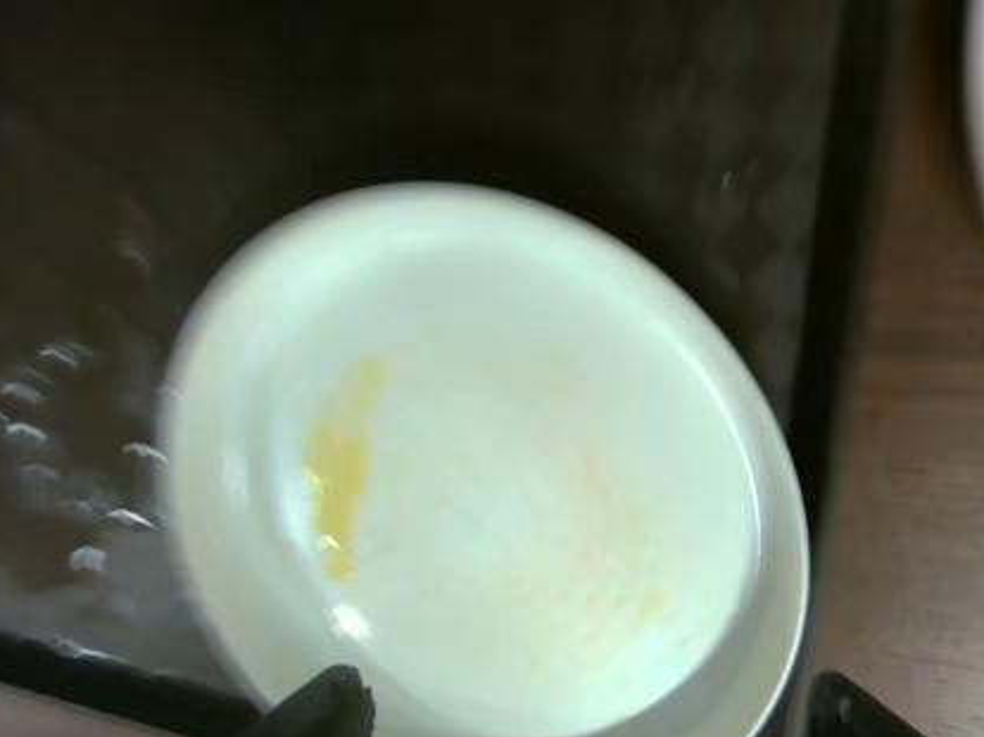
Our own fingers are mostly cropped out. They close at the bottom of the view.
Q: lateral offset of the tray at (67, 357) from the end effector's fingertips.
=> Left: 17.5 cm
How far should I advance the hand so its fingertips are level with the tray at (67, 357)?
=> 17.2 cm
